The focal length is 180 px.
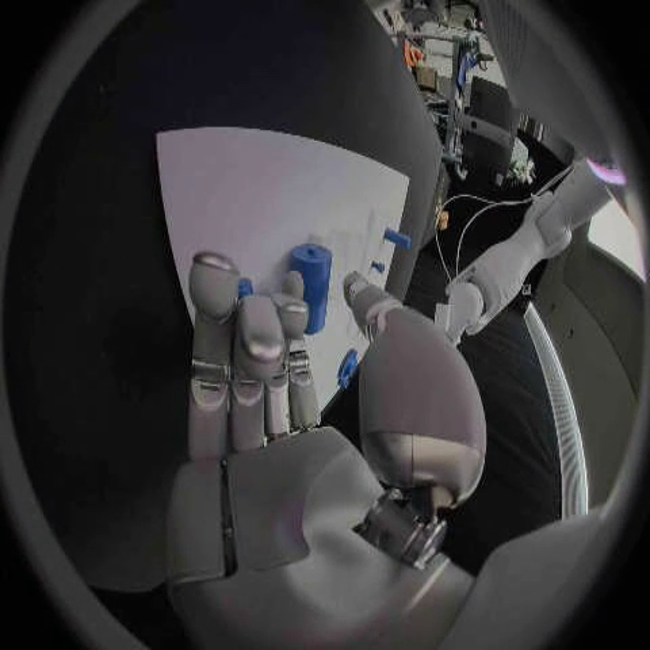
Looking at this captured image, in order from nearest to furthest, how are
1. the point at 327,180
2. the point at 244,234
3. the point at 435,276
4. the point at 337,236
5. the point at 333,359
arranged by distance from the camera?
1. the point at 244,234
2. the point at 327,180
3. the point at 337,236
4. the point at 333,359
5. the point at 435,276

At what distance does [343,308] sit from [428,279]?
2.135 metres

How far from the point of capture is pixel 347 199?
175 mm

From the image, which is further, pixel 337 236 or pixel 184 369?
pixel 337 236

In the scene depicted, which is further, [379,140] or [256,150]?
[379,140]

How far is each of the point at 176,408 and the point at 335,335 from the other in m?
0.221

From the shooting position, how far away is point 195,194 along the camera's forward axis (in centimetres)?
7.3

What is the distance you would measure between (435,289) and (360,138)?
2.098 m

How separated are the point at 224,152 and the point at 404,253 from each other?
489 mm

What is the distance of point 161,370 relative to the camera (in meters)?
0.092

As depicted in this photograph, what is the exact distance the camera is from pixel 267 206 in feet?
0.370

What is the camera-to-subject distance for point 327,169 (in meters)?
0.139

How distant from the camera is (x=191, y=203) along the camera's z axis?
0.074 m

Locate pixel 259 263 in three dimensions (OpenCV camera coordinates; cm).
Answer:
(-4.7, -3.6, 12.7)

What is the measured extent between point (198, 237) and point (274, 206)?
0.056 m

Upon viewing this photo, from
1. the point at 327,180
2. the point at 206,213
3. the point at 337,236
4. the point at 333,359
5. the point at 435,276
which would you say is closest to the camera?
the point at 206,213

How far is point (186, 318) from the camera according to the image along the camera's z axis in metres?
0.096

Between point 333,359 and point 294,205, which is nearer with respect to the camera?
point 294,205

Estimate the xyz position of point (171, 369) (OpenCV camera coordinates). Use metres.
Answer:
(-0.105, 0.025, 0.098)

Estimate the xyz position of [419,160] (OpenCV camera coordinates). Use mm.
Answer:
(213, -289, 304)

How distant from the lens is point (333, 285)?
220 millimetres

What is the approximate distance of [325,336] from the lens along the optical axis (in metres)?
0.255

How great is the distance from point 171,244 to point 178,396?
90 millimetres
